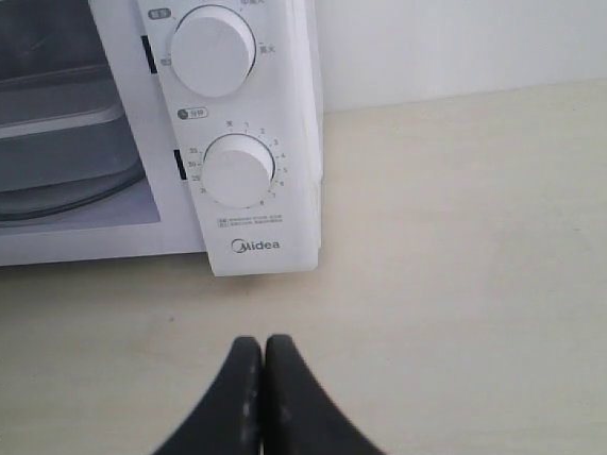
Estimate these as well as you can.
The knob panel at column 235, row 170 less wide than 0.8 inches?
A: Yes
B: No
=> B
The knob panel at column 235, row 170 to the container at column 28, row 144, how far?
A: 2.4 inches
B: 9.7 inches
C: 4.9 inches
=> B
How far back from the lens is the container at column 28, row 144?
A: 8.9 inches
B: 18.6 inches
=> B
